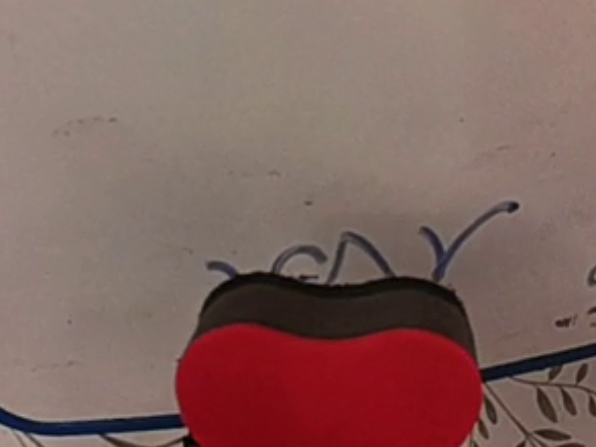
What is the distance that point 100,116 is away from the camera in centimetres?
11.5

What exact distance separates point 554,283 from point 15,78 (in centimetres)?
13.1

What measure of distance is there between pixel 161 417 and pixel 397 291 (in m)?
0.111

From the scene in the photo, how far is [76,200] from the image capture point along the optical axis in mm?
126

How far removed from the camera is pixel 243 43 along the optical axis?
0.359ft

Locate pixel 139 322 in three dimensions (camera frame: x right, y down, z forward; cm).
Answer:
(-3.5, 2.2, 15.0)

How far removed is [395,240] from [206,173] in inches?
1.71

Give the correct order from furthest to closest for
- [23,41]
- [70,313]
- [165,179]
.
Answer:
[70,313]
[165,179]
[23,41]

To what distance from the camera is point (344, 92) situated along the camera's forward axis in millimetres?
119

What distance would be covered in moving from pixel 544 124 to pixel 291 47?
54mm

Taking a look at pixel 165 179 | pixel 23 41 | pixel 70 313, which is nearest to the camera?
pixel 23 41

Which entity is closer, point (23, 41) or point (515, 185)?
point (23, 41)

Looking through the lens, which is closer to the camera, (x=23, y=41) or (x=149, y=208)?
(x=23, y=41)

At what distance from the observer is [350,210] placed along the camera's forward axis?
13.7cm

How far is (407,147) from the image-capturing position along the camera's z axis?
5.06 inches

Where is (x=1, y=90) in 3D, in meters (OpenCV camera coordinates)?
(-0.050, -0.021, 0.108)

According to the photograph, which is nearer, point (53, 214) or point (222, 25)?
point (222, 25)

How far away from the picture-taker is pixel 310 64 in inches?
4.48

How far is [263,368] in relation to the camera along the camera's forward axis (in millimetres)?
83

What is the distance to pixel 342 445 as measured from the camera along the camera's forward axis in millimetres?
85

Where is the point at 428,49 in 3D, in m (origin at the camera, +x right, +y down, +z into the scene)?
(0.022, -0.030, 0.115)

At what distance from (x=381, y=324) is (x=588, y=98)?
7.5cm
